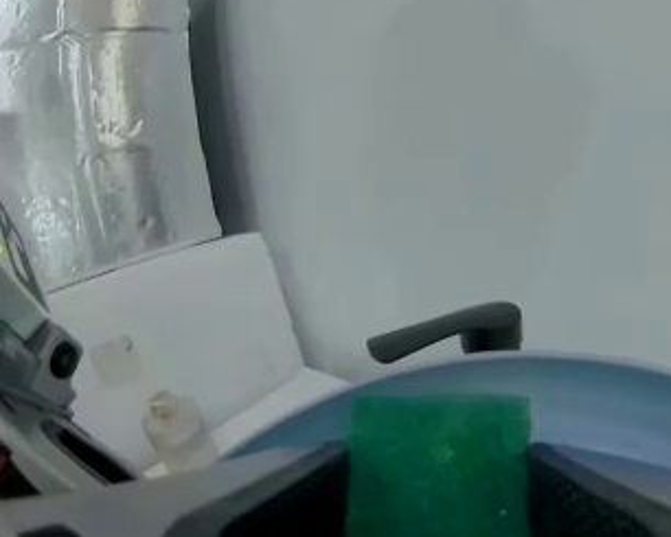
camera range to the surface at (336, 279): 46.6cm
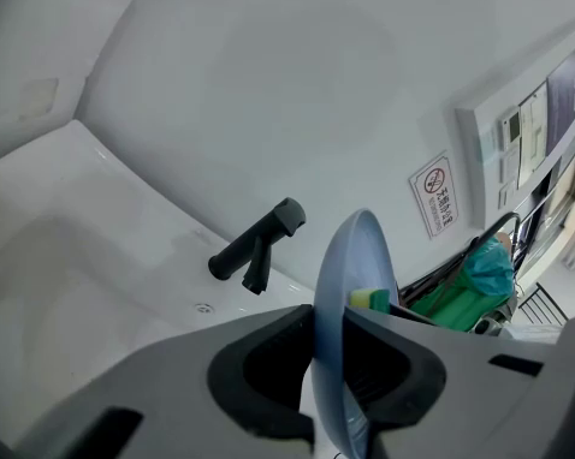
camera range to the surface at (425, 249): 46.0cm
